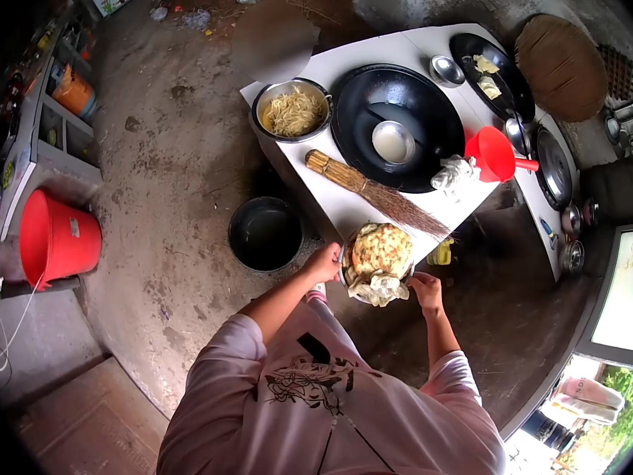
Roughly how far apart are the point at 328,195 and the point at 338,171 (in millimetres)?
68

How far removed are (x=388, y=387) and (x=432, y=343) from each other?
0.21 metres

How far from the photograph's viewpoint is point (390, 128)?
2.118 feet

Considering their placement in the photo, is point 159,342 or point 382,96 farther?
point 159,342

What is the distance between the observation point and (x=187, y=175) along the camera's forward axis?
4.116ft

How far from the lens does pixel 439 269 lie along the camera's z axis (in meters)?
1.41

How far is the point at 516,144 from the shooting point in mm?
606

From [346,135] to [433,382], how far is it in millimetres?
608

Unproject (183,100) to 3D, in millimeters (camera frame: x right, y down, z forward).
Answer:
(-885, -883, 1231)

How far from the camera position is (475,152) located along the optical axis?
0.54 metres

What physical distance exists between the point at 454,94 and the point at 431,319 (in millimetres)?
728

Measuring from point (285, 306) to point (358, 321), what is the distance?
101.6 cm

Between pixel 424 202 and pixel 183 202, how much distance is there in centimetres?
124.9

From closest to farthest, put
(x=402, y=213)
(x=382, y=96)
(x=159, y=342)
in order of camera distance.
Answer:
1. (x=402, y=213)
2. (x=382, y=96)
3. (x=159, y=342)

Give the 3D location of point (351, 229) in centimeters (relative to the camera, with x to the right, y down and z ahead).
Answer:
(8.6, -1.9, 59.2)

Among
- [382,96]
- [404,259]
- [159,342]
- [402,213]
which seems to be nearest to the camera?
[404,259]

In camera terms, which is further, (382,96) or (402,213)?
(382,96)

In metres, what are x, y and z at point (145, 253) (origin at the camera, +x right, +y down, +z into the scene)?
(-1.040, 0.105, 1.199)

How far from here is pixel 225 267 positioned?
4.110ft

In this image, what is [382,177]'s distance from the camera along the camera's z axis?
2.368ft

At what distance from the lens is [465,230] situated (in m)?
1.33

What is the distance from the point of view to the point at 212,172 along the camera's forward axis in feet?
4.15
